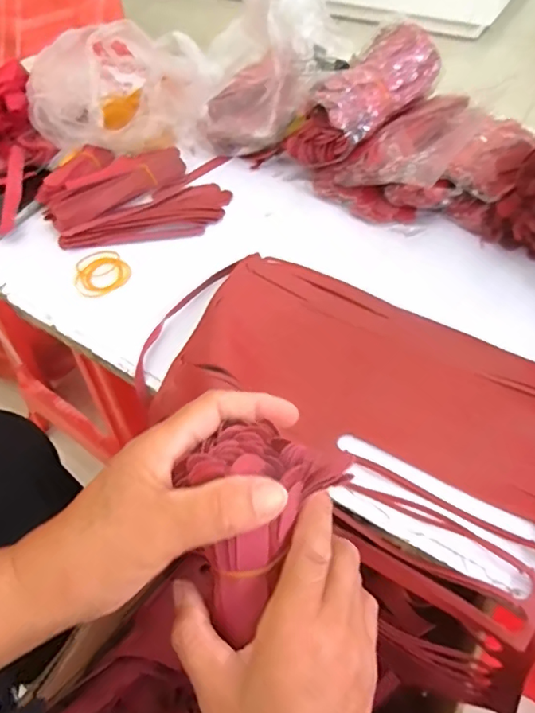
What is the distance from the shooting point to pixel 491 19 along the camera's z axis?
174.7 cm

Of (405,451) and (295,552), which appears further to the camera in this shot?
(405,451)

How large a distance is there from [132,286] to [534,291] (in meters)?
0.377

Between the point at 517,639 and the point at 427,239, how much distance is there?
0.357m

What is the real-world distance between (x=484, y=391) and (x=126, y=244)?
37.4 centimetres

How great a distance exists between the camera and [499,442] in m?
0.402

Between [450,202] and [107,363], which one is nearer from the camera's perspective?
[107,363]

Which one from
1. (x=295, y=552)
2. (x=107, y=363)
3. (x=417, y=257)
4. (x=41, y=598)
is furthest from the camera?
(x=417, y=257)

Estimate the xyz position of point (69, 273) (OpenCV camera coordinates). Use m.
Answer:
(-0.197, -0.083, 0.539)

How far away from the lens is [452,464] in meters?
0.395

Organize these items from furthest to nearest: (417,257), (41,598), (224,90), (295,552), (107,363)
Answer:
(224,90) → (417,257) → (107,363) → (295,552) → (41,598)

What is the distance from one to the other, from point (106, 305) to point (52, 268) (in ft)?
0.267

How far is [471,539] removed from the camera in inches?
14.00

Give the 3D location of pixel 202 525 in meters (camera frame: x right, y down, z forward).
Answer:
(-0.030, 0.079, 0.251)

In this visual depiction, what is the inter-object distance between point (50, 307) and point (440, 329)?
0.360 meters

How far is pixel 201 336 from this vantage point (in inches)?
18.04

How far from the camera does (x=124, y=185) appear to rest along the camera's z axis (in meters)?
0.593

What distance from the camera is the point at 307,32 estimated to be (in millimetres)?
580

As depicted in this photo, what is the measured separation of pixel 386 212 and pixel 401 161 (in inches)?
2.14

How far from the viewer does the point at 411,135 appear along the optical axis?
55.1 cm

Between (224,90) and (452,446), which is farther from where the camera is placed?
(224,90)

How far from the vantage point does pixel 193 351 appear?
1.481ft

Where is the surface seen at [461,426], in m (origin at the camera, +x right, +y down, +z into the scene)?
(0.148, 0.053, 0.412)
